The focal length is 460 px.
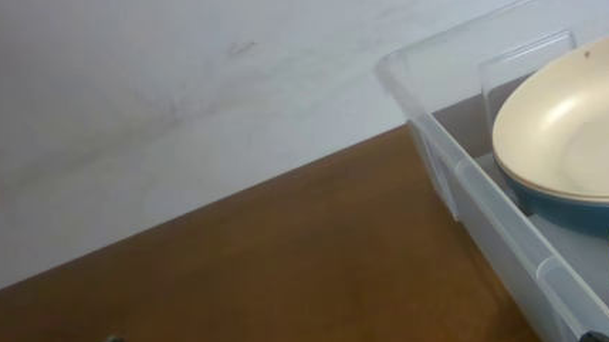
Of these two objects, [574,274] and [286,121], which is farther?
[286,121]

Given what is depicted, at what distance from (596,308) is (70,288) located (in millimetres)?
632

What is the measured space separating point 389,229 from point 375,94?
23.8 centimetres

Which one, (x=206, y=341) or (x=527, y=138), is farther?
(x=206, y=341)

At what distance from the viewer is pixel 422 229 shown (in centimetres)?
40.7

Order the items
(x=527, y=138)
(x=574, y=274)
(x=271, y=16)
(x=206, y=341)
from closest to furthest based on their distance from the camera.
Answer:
(x=574, y=274), (x=527, y=138), (x=206, y=341), (x=271, y=16)

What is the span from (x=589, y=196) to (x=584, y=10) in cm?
22.2

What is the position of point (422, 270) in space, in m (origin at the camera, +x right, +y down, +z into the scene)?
(0.095, 0.080, 0.360)

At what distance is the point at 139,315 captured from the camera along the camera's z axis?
483 mm

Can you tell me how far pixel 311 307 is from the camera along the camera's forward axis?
381 millimetres

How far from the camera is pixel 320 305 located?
14.86 inches

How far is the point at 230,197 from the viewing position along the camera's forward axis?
652 mm

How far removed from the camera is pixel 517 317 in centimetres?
28.4

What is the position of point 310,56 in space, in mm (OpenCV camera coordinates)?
(9, -142, 585)

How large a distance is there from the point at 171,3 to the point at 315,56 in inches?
6.90

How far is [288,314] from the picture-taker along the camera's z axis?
38.6 centimetres

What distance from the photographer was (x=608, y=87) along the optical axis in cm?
37.7

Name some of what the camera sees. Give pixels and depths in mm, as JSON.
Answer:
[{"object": "container wall", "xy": [470, 188], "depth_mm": 197}]
